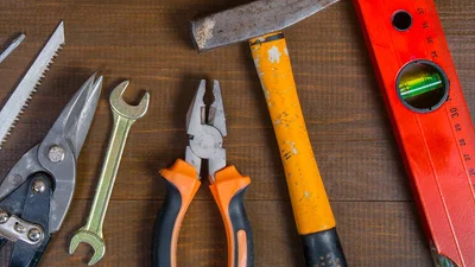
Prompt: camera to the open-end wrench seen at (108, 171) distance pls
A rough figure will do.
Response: 64 centimetres

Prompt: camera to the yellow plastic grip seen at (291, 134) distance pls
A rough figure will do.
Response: 63 centimetres

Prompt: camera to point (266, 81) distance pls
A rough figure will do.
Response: 63 centimetres

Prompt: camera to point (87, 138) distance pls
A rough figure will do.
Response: 65 centimetres

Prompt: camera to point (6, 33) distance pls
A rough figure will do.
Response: 66 centimetres

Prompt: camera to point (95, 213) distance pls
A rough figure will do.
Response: 64 centimetres

